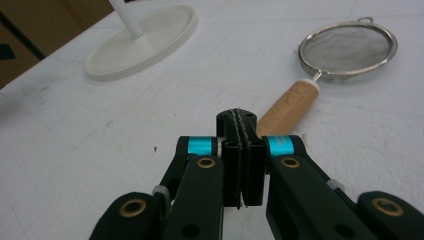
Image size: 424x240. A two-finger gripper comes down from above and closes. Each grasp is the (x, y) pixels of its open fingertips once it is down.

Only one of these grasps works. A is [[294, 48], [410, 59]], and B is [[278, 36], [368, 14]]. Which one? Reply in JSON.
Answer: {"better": "A", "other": "misses"}

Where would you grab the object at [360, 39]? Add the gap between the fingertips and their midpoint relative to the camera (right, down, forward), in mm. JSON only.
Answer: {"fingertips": [[287, 59], [410, 53]], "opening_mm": 90, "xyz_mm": [112, -54, 186]}

